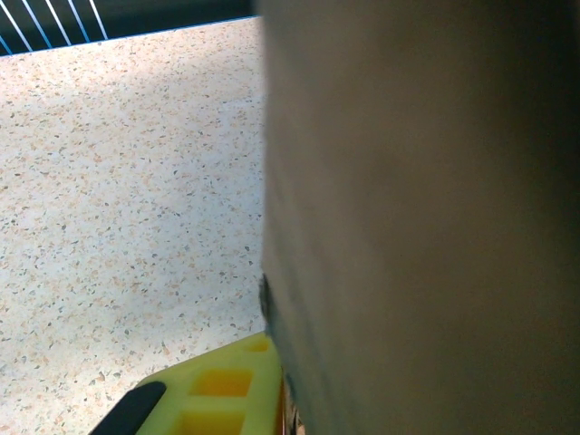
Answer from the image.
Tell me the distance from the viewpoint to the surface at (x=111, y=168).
29.0 centimeters
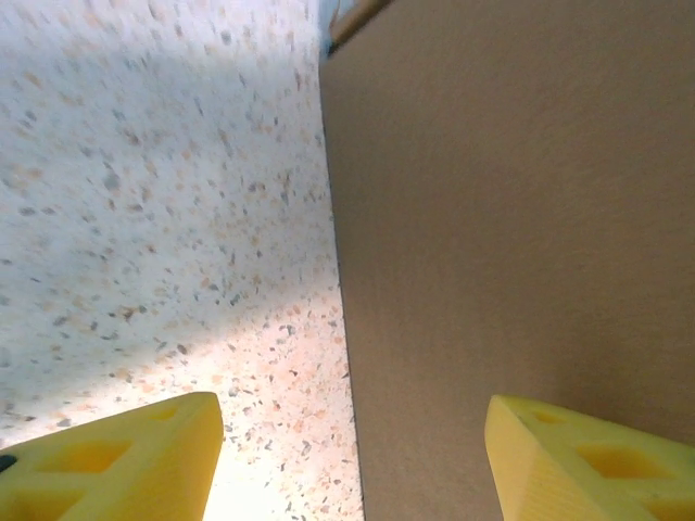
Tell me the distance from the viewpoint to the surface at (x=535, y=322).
9.1 centimeters
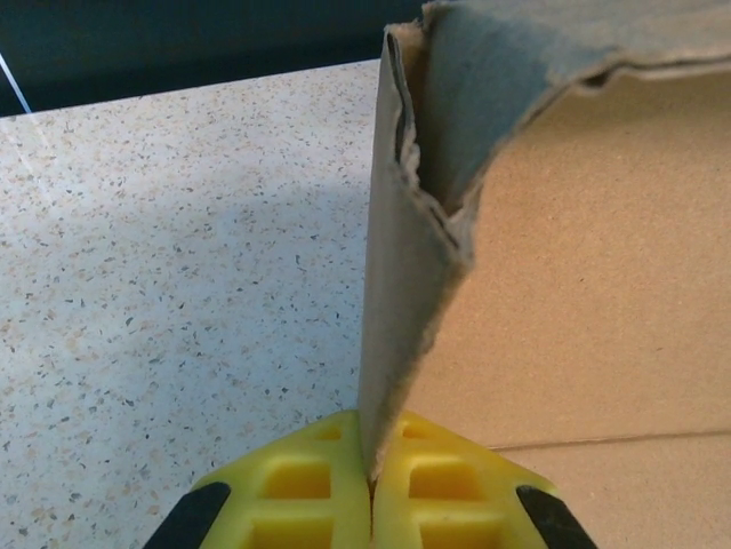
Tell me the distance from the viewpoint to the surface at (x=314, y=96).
33.6 centimeters
